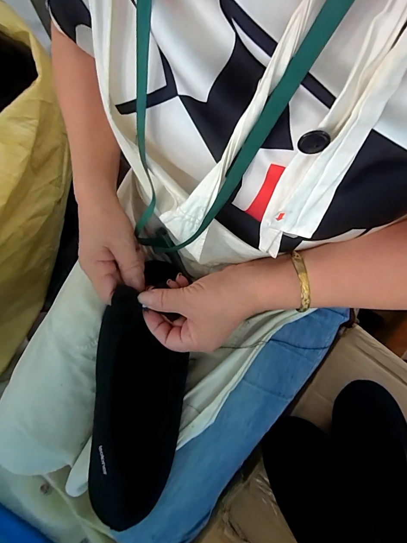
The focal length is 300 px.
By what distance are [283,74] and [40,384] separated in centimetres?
36.3

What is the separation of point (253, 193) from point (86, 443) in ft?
1.141

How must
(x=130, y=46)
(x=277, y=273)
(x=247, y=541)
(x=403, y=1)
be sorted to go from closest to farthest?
(x=403, y=1)
(x=130, y=46)
(x=277, y=273)
(x=247, y=541)

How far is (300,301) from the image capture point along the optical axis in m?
0.276

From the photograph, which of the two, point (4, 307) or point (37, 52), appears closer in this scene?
point (37, 52)

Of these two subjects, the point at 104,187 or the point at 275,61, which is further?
the point at 104,187

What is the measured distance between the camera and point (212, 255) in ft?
1.056

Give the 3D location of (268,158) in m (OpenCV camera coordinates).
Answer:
(0.039, -0.067, 0.181)

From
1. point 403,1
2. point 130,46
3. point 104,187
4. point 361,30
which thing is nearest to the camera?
point 403,1

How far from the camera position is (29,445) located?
0.329 meters

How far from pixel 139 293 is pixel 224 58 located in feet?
0.718

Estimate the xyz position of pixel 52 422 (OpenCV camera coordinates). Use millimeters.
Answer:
(-167, 167, 335)

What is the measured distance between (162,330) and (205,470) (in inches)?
5.92

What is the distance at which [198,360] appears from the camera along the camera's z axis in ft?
1.182

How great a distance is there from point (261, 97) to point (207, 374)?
10.75 inches

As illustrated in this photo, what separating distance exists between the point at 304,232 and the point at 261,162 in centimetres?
5.3

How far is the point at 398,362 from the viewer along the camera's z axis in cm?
49.2

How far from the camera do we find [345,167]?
156mm

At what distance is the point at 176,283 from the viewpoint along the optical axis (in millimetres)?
326

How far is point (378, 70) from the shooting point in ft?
0.397

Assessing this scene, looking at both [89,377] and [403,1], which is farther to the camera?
[89,377]

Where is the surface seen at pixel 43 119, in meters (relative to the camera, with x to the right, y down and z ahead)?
(-0.281, -0.266, 0.531)

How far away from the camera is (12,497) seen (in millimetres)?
701
